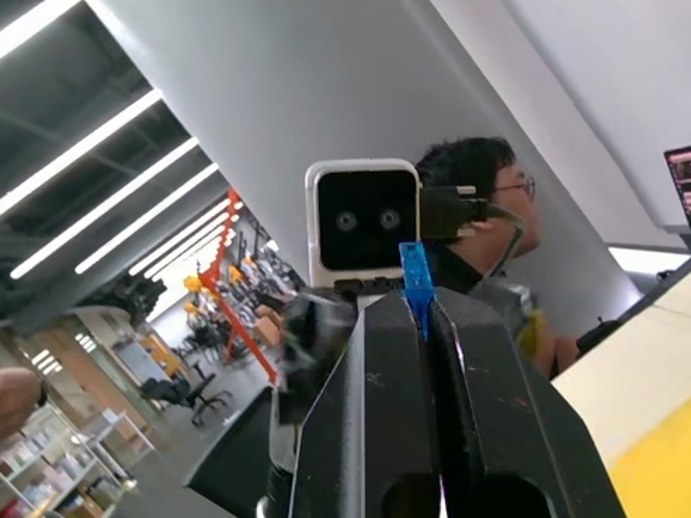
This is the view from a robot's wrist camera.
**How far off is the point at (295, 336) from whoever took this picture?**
The point at (295, 336) appears at a camera distance of 20.0 centimeters.

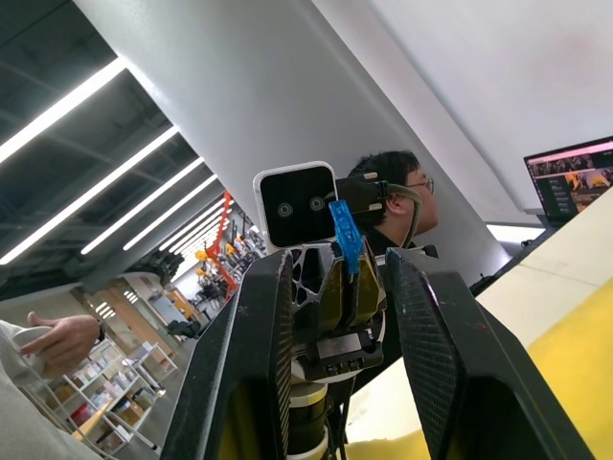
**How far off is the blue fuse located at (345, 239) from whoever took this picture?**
The blue fuse located at (345, 239) appears at a camera distance of 10.1 centimeters.

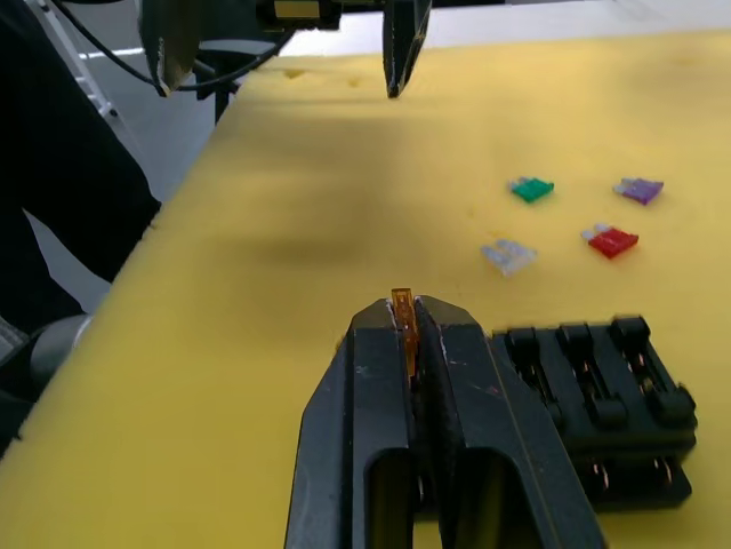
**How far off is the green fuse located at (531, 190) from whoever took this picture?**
The green fuse located at (531, 190) appears at a camera distance of 22.9 centimeters.

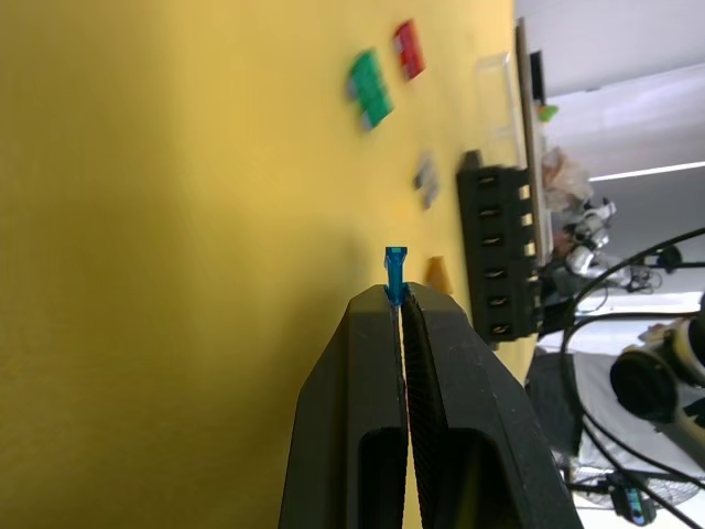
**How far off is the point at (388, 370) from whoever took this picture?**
The point at (388, 370) appears at a camera distance of 6.5 centimeters.

